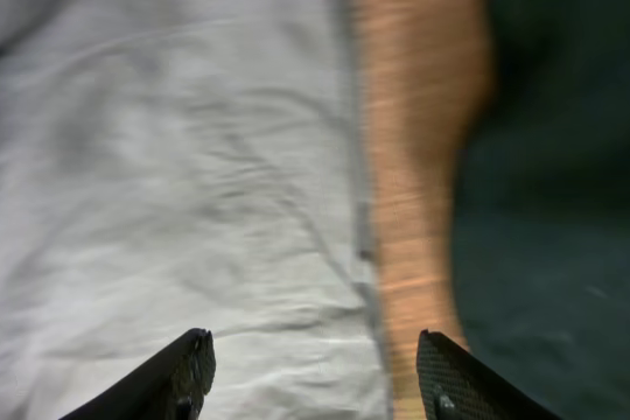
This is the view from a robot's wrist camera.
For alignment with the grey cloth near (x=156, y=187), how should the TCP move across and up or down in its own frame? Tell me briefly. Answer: 7.1 centimetres left and 1.0 centimetres up in the gripper's frame.
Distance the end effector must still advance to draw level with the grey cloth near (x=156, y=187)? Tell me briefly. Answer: Approx. 8.4 centimetres.
